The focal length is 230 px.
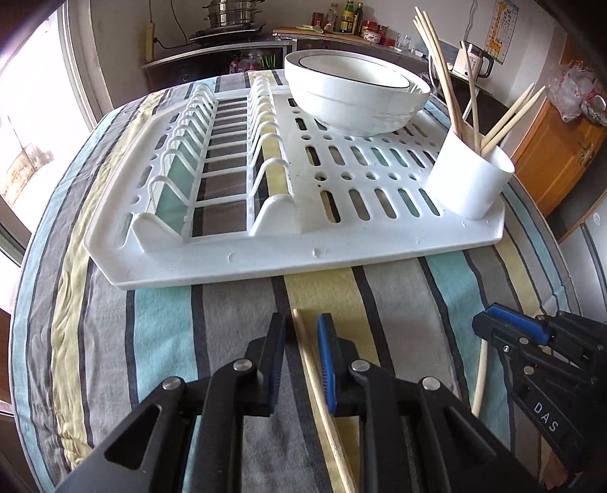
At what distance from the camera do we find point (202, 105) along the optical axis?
20.6 cm

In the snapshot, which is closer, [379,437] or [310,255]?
[379,437]

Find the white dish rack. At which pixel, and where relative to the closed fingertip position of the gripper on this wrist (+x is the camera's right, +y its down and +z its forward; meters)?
[342,247], offset (0.026, -0.043, 0.012)

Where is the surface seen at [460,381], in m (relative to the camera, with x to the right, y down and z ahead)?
(0.107, 0.080, 0.112)

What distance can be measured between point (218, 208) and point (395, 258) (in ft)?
0.42

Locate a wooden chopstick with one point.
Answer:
[318,387]

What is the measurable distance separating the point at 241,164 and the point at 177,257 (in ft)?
0.33

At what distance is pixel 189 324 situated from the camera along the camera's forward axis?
0.405 feet

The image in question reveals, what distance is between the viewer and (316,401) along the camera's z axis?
0.11 m

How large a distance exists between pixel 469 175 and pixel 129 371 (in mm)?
274

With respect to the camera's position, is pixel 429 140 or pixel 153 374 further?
pixel 429 140

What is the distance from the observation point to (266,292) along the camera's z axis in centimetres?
13.7

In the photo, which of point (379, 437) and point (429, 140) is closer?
point (379, 437)

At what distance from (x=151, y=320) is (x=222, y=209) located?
9.1 centimetres

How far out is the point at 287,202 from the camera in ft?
0.41

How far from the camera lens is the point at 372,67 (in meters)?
0.20

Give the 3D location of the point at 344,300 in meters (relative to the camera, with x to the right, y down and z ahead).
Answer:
(0.027, 0.024, 0.137)

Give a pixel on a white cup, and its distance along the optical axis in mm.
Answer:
[469, 178], 138 mm

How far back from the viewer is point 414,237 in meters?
0.15

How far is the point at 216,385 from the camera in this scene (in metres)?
0.06
